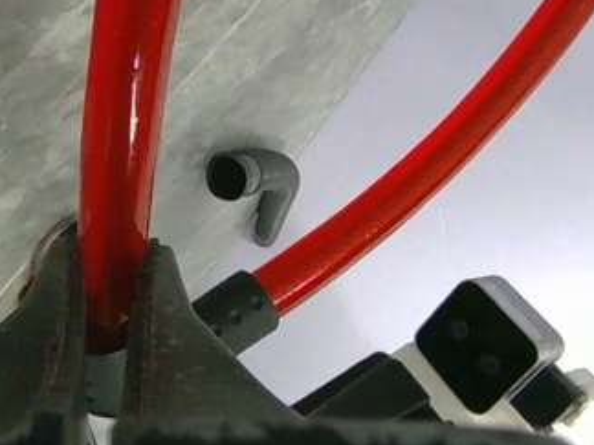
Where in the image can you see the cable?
[142, 35]

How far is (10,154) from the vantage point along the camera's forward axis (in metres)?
0.197

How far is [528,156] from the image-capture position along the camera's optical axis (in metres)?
0.761

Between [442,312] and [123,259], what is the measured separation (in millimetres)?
239

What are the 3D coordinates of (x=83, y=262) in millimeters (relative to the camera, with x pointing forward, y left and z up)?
(121, 34, -6)

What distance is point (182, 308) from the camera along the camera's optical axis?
10.6 cm

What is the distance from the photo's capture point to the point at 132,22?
3.97 inches

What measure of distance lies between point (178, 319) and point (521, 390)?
0.257m

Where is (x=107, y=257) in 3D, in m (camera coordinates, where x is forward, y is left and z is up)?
(0.120, 0.029, -0.005)

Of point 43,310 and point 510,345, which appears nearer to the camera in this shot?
point 43,310

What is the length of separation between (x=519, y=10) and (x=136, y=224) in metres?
0.702

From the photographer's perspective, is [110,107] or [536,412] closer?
[110,107]

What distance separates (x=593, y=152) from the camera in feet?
2.473

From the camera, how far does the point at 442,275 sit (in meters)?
0.777

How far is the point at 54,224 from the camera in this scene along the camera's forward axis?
0.860 ft

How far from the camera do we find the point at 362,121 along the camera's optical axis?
2.546 feet

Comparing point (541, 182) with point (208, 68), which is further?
point (541, 182)

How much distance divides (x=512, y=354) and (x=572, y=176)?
1.531 feet
